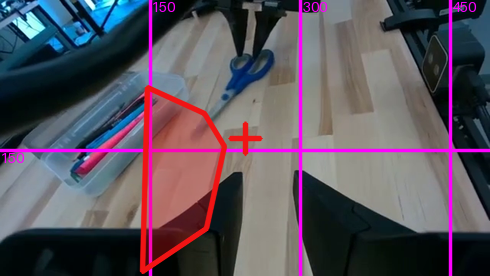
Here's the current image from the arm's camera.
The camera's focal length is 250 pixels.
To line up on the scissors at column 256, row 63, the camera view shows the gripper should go up.
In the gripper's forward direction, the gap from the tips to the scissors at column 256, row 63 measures 31.5 centimeters.
